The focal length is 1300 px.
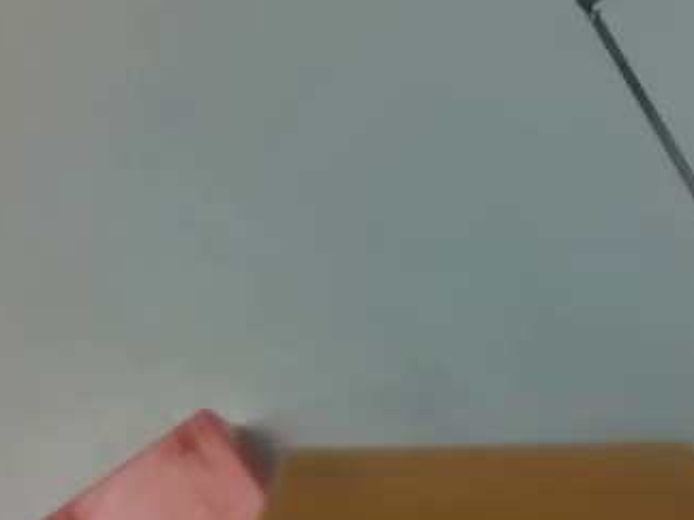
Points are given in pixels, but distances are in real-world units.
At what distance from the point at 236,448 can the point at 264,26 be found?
10.7 cm

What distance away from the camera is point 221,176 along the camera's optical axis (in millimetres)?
299

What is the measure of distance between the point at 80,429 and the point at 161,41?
0.090m

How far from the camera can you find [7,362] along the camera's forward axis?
0.959 ft

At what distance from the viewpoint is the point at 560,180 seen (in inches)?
11.57

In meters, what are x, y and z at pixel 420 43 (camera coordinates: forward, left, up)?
(0.303, -0.017, 0.050)

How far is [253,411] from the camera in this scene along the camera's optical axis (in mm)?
287

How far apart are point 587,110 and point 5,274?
0.136 metres

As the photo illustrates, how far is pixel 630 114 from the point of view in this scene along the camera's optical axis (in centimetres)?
29.6

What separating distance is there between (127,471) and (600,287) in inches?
4.38

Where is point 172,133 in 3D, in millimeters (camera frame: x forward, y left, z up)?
(302, 39, 29)

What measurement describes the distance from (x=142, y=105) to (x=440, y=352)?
0.290 ft

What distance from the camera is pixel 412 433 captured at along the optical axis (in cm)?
28.4

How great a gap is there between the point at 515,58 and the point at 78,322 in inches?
4.54

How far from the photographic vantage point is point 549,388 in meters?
0.284

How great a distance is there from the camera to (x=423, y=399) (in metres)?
0.285

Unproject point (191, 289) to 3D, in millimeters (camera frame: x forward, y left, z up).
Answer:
(294, 34, -7)

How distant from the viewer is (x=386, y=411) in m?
0.285
